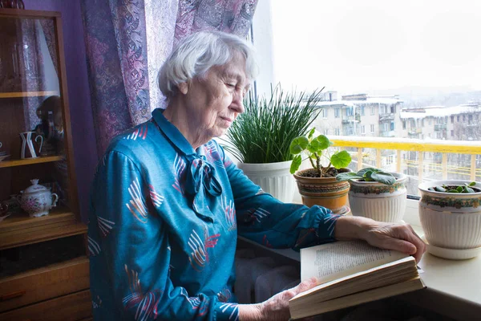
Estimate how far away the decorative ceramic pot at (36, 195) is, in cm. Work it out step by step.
Edges: (21, 190), (48, 214)
Real size: about 16.9 cm
Size in pixels = sqrt((48 - 21)^2 + (214 - 190)^2) = 36 px
Focal length: about 400 px
Depth = focal length * real size / size in pixels = 400 * 16.9 / 36 = 187.8 cm
